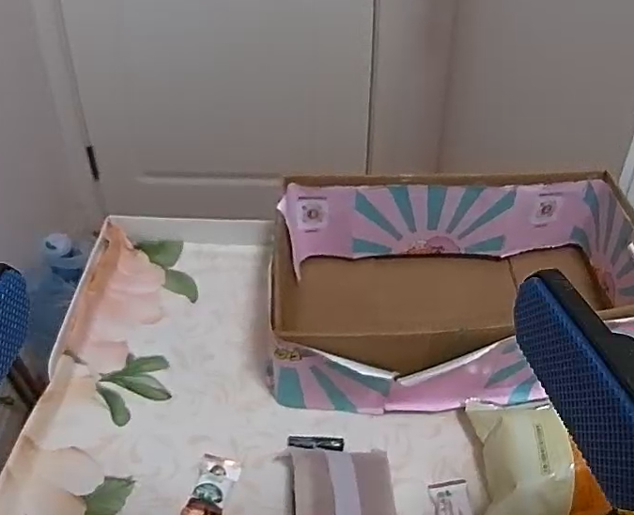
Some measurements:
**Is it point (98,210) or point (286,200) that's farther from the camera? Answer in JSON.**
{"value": "point (98,210)"}

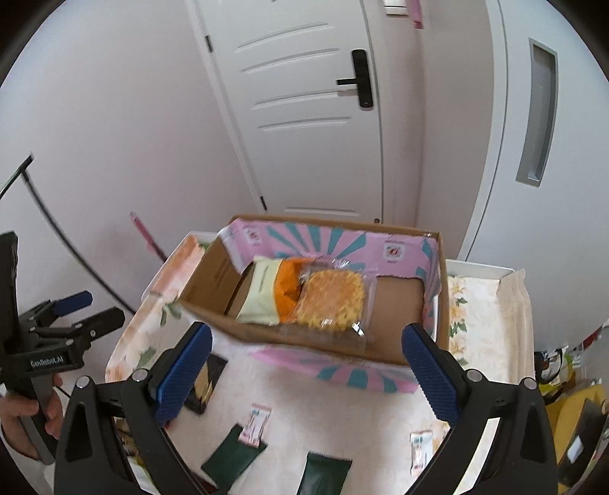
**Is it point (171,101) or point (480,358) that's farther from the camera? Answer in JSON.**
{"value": "point (171,101)"}

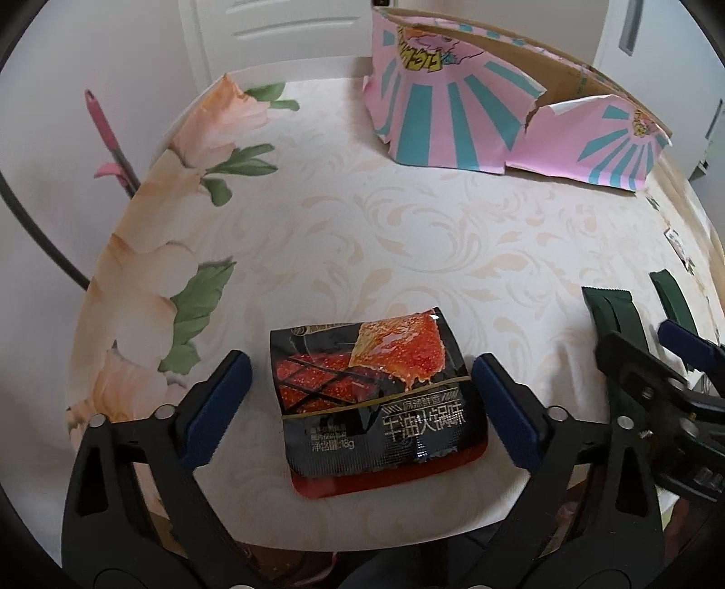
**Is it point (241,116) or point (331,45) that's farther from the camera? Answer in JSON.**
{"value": "point (331,45)"}

